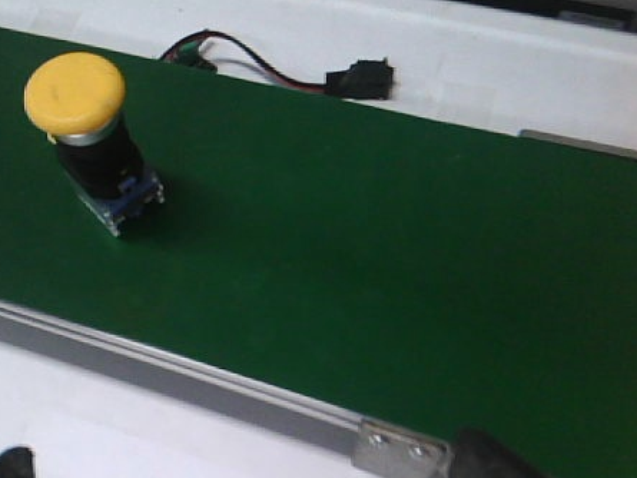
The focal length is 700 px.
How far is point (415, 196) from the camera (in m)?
0.315
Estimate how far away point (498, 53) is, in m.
0.435
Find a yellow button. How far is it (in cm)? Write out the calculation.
Position in the image: (75, 95)
Endpoints: (25, 93), (125, 93)
Span in the image = 125 - 25 = 100 px
Physical span ~ 3.4 cm
Distance = focal length * physical span / span in the image = 700 * 3.4 / 100 = 23.8 cm
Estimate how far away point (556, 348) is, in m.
0.279
